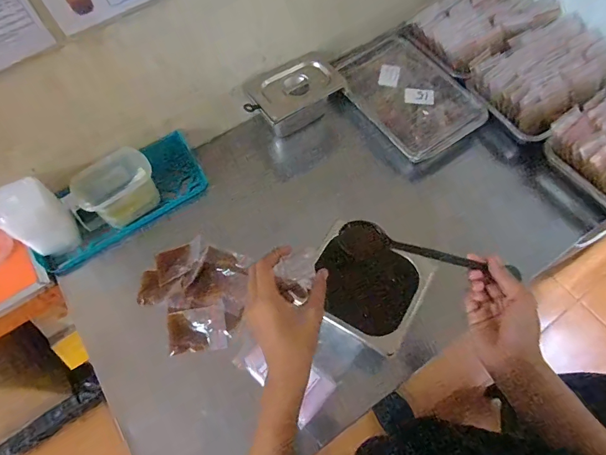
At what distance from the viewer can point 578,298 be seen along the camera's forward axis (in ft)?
4.725

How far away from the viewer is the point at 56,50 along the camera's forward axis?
1.758ft

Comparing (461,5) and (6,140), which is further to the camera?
(461,5)

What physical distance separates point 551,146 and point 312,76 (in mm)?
475

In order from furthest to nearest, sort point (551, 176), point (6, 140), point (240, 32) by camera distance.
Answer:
point (551, 176)
point (240, 32)
point (6, 140)

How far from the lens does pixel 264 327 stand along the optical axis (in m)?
0.412

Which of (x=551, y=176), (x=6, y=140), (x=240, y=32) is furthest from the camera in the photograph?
(x=551, y=176)

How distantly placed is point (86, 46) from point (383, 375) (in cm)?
68.4

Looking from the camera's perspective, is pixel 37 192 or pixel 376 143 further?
pixel 376 143

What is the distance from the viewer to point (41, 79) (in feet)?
1.824

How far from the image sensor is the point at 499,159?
0.850 m

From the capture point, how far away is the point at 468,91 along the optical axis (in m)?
0.824

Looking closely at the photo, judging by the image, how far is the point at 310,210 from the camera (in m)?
0.891

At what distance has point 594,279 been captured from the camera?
1455 mm

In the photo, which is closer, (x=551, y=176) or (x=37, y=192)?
(x=37, y=192)

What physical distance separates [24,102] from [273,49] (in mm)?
430

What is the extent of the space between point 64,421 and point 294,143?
1.085m

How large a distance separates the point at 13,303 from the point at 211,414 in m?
0.757

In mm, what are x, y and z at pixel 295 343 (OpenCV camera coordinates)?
(-8, 121, 407)

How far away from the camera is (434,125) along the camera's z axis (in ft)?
2.604

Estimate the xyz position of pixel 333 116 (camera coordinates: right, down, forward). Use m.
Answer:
(0.065, -0.237, 0.833)

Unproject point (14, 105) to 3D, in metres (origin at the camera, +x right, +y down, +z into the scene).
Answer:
(-0.417, -0.177, 0.559)

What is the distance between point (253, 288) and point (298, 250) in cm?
47.0
